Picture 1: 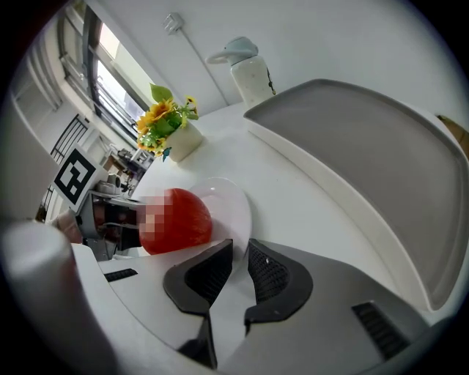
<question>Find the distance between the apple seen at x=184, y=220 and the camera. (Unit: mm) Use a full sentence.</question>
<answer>The depth at the apple seen at x=184, y=220 is 109 millimetres.</answer>
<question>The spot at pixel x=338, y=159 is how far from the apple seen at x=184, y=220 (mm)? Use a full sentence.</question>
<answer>Between the apple seen at x=184, y=220 and the spot at pixel x=338, y=159, the distance is 182 millimetres.</answer>
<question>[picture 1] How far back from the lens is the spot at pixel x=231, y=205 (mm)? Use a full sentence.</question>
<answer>The spot at pixel x=231, y=205 is at a depth of 137 millimetres.</answer>
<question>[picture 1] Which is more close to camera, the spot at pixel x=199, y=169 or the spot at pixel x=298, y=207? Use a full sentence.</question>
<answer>Of the spot at pixel x=199, y=169 and the spot at pixel x=298, y=207, the camera is closer to the spot at pixel x=298, y=207.</answer>
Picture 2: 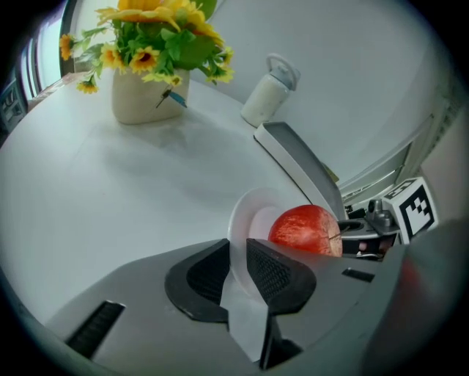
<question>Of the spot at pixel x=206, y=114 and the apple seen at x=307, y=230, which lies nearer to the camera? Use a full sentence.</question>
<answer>Looking at the spot at pixel x=206, y=114 and the apple seen at x=307, y=230, the camera sits closer to the apple seen at x=307, y=230.</answer>
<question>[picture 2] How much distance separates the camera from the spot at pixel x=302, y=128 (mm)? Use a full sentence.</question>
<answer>The spot at pixel x=302, y=128 has a depth from the camera of 550 millimetres.</answer>
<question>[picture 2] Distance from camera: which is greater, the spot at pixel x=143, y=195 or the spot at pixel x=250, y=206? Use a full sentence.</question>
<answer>Comparing how far the spot at pixel x=143, y=195 and the spot at pixel x=250, y=206 are from the camera, the farther is the spot at pixel x=250, y=206.</answer>
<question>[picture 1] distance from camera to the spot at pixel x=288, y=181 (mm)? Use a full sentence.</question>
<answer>In camera coordinates, the spot at pixel x=288, y=181 has a depth of 127 millimetres.</answer>
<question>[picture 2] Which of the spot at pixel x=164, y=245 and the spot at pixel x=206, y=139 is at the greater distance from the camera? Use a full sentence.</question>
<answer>Of the spot at pixel x=164, y=245 and the spot at pixel x=206, y=139, the one with the larger depth is the spot at pixel x=206, y=139.</answer>
